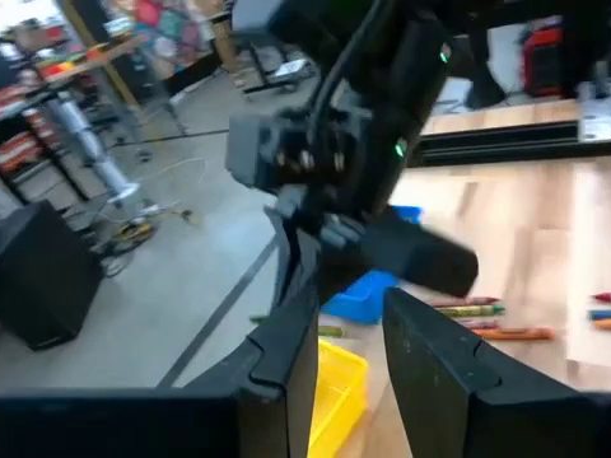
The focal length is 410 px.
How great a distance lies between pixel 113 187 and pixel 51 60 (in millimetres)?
1374

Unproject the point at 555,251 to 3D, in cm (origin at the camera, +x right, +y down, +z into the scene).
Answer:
(26.9, 2.4, 43.4)

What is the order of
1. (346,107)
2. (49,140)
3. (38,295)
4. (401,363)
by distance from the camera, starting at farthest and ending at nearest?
(49,140), (38,295), (346,107), (401,363)

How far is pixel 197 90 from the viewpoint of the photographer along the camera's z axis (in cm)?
567.1

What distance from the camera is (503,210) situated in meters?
0.514

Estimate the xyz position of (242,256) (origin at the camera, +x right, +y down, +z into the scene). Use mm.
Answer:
(-333, 145, 2196)

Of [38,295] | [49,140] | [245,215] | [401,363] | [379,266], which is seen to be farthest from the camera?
[49,140]

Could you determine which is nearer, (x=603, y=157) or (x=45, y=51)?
(x=603, y=157)

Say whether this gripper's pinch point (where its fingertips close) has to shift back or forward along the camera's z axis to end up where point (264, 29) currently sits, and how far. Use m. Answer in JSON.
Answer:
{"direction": "forward", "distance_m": 0.093}

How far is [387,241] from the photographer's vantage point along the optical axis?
0.651 feet

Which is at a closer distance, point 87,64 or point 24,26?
point 87,64

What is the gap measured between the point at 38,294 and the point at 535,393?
7.682 feet

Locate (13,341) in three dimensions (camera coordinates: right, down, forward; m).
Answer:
(-1.630, 0.629, 2.307)

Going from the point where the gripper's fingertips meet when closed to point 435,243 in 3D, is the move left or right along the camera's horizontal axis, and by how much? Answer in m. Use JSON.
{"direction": "right", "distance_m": 0.049}

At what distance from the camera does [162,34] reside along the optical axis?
5390 millimetres

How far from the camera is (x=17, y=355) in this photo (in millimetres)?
2188

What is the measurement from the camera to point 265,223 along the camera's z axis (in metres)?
2.374

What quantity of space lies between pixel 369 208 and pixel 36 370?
7.675ft

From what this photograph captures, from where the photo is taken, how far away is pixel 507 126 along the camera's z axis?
631mm

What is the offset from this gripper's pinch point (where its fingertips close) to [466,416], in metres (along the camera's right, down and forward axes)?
(0.012, 0.008, -0.049)

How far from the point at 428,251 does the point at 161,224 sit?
2864 millimetres

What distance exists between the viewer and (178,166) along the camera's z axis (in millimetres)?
3676

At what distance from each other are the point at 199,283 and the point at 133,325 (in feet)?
1.228

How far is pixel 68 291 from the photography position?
2184mm

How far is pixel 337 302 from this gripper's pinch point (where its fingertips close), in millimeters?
325

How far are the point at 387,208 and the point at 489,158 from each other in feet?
1.366

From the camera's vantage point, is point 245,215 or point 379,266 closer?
point 379,266
